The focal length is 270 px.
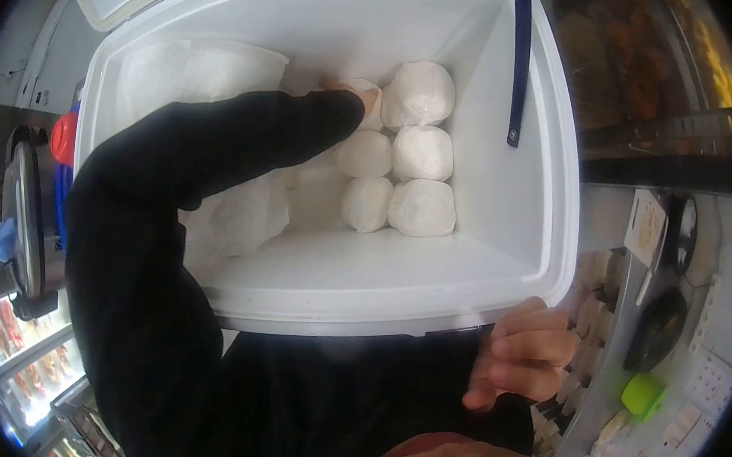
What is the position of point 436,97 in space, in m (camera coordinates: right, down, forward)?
(0.090, -0.167, 0.302)

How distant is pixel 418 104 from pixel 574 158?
8.18 inches

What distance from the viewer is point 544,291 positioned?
0.169 metres

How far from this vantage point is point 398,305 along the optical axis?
0.177m

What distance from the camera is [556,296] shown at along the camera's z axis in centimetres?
16.7

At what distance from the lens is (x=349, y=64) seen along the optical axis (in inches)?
12.80

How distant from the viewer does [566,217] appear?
0.533 ft

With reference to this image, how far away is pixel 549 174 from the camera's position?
0.568ft

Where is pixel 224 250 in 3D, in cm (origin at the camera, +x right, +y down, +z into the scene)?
(-14.8, 2.3, 25.0)

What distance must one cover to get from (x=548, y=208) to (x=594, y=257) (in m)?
1.341

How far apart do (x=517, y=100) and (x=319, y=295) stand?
22.8 centimetres

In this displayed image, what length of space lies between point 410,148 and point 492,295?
23.2cm

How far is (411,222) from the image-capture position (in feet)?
1.107

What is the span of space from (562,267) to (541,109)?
0.129 metres

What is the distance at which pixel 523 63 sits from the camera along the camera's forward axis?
0.521 feet

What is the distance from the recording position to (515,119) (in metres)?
0.194

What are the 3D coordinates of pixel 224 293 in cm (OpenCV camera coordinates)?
(-11.0, 5.2, 18.3)
